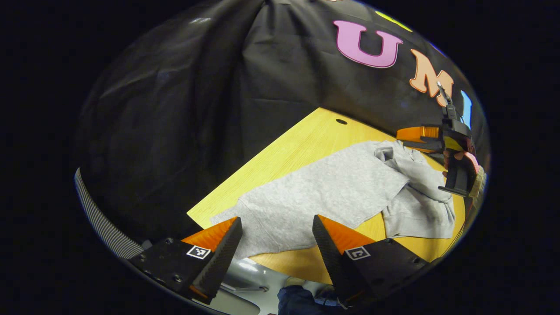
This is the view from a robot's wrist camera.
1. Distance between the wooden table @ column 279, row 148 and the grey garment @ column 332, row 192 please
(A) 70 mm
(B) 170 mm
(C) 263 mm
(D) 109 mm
B
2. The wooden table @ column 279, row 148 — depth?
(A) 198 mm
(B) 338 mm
B
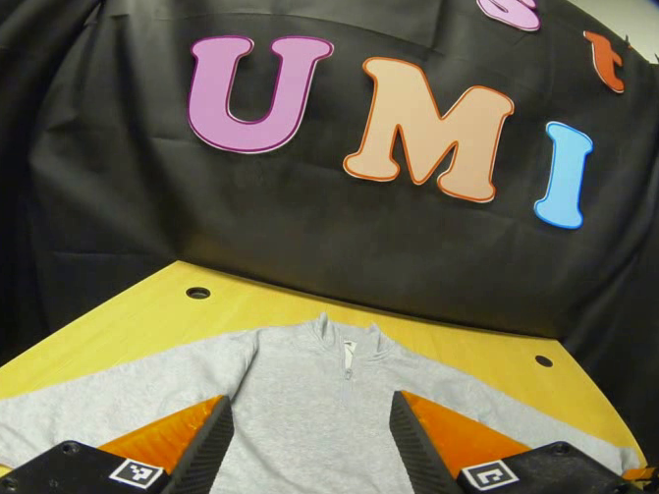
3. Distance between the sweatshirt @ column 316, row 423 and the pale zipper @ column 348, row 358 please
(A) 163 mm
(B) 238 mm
A
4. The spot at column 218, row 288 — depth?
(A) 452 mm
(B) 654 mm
B
